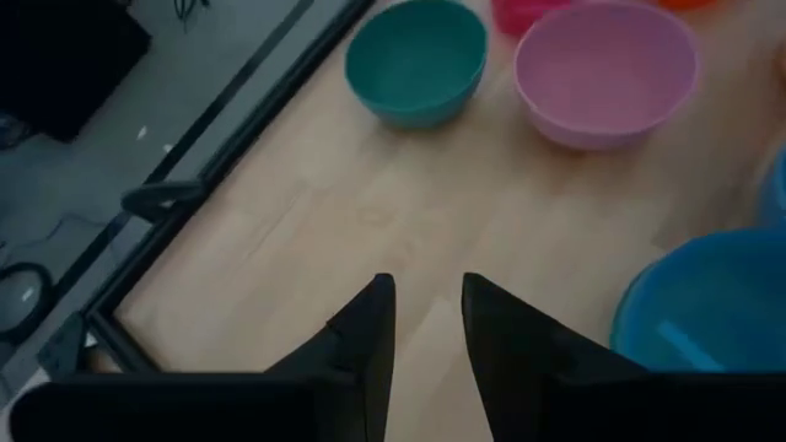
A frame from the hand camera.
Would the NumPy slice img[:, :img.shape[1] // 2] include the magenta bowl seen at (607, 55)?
no
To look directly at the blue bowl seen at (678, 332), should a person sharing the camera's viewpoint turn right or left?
right
